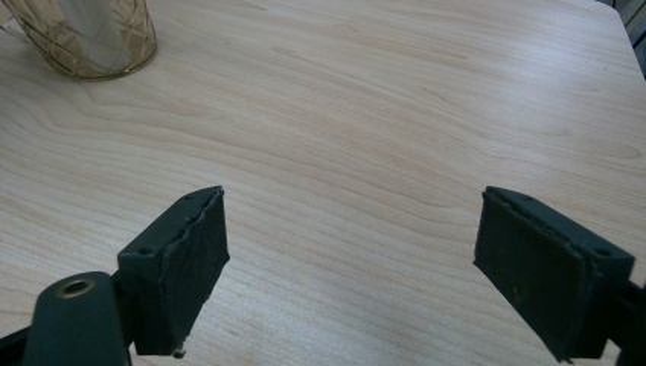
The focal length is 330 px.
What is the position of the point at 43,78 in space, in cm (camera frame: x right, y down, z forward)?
(-18.4, -6.9, 21.7)

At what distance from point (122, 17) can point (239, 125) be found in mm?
101

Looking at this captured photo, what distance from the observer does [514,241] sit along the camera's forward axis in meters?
0.079

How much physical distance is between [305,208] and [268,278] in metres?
0.040

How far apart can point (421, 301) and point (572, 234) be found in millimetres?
85

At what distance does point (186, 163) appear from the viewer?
0.180 meters

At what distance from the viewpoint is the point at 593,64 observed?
0.882ft

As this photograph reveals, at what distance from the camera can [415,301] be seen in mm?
141

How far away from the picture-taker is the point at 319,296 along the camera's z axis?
0.140m

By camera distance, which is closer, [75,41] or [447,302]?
[447,302]

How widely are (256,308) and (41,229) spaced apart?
108mm

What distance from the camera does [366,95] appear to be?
226 mm

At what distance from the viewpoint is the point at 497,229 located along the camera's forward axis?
85 mm

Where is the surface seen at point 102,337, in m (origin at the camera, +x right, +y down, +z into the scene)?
(-0.033, 0.023, 0.049)

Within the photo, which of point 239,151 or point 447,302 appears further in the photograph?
point 239,151

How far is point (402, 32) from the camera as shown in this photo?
0.921 feet

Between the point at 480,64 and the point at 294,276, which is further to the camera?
the point at 480,64
